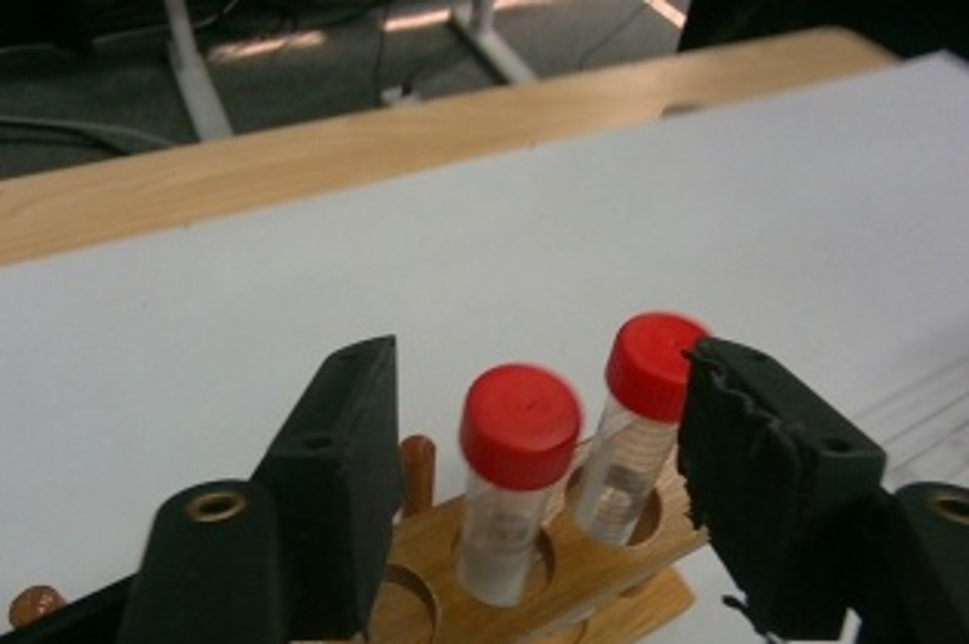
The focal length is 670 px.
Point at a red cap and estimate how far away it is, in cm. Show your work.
Position in the image: (519, 430)
Edges: (521, 366), (521, 489)
Apparent span = 489 - 366 = 123 px
Physical span: about 2.1 cm
Depth = focal length * physical span / apparent span = 670 * 2.1 / 123 = 11.4 cm
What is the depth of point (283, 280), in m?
0.308
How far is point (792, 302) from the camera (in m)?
0.336
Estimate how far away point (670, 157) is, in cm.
40.7
